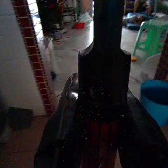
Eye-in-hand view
Which is the far one, the spot at (22, 42) or the spot at (133, 102)? Use a full sentence.
Of the spot at (22, 42) and the spot at (133, 102), the one sitting further away is the spot at (22, 42).
Which is the far one, the spot at (20, 84) or the red handle at (102, 138)? Use a full sentence.
Of the spot at (20, 84) and the red handle at (102, 138), the one sitting further away is the spot at (20, 84).
The spot at (106, 150) is how far from the camera, in inches? Use a full sentence.
The camera is separated from the spot at (106, 150) by 3 inches.
Let me know the depth of the spot at (112, 118). In inches, please. Use a full sentence.
From where the picture was taken, the spot at (112, 118) is about 3 inches away.
